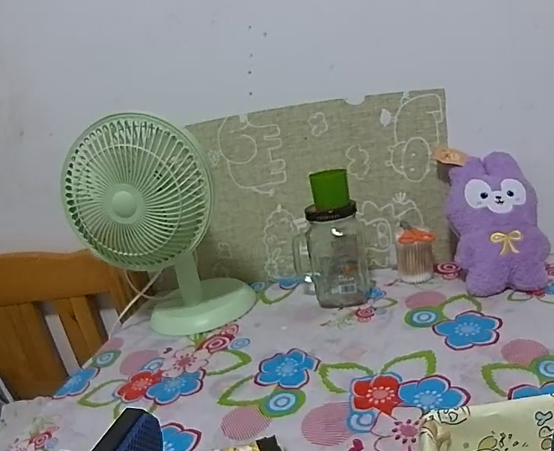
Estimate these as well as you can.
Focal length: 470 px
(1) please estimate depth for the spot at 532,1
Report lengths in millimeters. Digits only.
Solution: 599
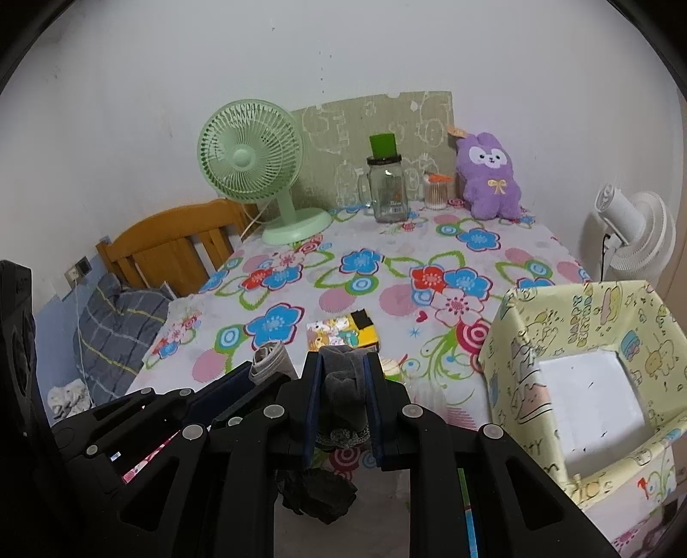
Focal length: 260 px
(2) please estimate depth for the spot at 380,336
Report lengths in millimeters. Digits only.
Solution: 295
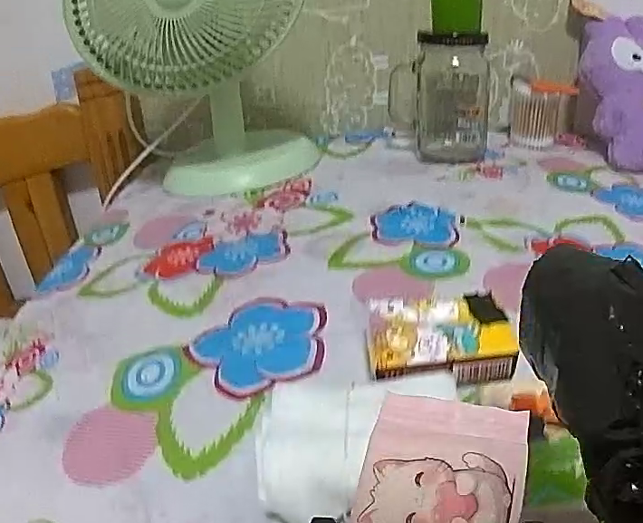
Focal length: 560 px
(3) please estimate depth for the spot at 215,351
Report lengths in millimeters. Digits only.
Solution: 317
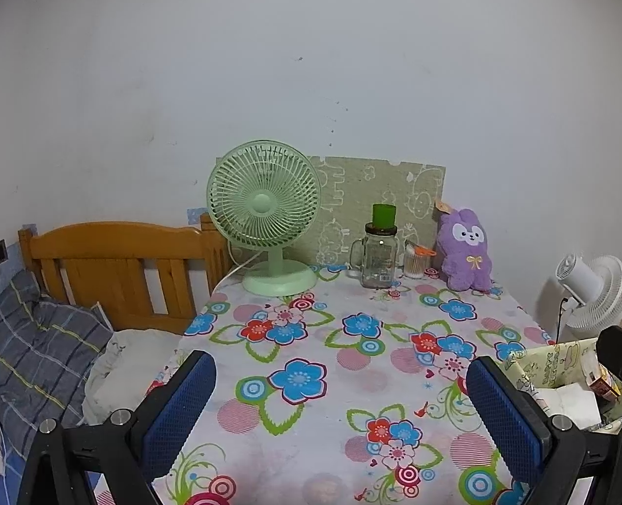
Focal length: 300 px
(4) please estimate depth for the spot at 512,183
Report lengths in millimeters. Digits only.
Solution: 702
